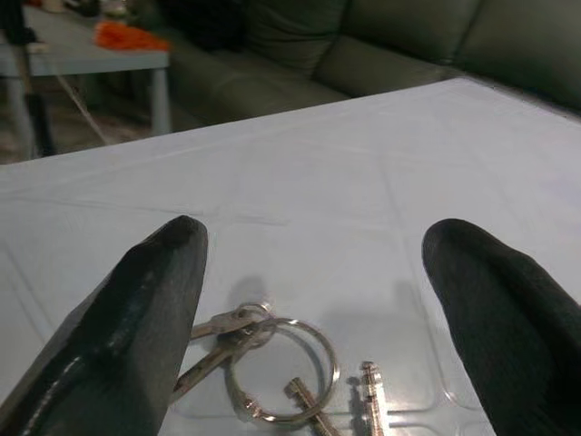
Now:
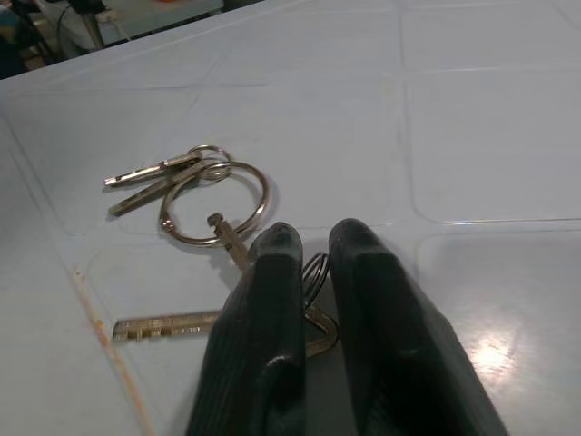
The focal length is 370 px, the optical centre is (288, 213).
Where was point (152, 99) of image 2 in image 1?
hidden
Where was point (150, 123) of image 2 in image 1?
hidden
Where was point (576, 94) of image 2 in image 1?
hidden
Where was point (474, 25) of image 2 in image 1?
[438, 190]
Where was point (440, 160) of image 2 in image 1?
hidden
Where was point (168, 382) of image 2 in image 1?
out of view
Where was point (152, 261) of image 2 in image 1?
out of view
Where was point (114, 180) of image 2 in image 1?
hidden
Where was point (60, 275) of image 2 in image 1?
out of view
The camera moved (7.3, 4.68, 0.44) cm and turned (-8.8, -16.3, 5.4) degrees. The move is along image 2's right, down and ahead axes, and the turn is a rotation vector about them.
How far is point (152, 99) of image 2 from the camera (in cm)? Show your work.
In image 1: hidden, so can't triangulate
Estimated depth: about 19.4 cm
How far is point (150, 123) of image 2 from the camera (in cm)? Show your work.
In image 1: hidden, so can't triangulate
Estimated depth: about 17.8 cm
